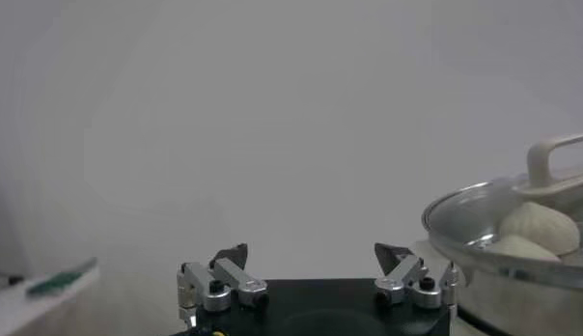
the covered steamer at (525, 245) distance from viewpoint: 30 cm.
the surface at (461, 260) distance from viewpoint: 26 cm.
the surface at (563, 92) distance from viewpoint: 57 cm.
the surface at (570, 238) distance from viewpoint: 34 cm.
the surface at (14, 284) distance from viewpoint: 53 cm.
the surface at (136, 229) distance from viewpoint: 63 cm.
